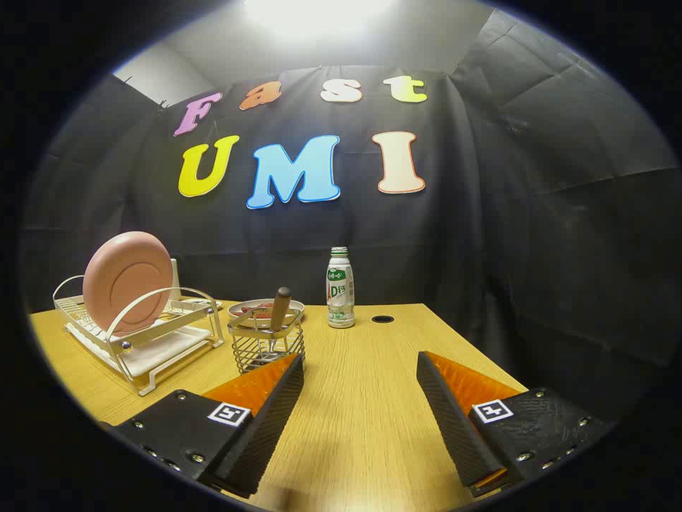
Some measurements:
Please tell me the depth of the green label near column 340, row 288 as seen from the camera. Answer in millimeters. Digits only.
Answer:
512
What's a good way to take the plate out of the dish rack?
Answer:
Grip it by its rim and lift it straight up until it clears the rack's wires before moving it sideways.
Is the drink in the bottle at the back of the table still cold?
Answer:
I can't tell the drink's temperature from a photo.
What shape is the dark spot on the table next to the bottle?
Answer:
It looks round, appearing as a flattened oval from this angle.
From where this photo was taken, how far away is the brown wooden handle near column 278, row 313, in millimeters? Digits only.
Answer:
219
Distance between the brown wooden handle near column 278, row 313 and pixel column 506, row 176 please
Answer in millimeters. Digits only.
Answer:
761
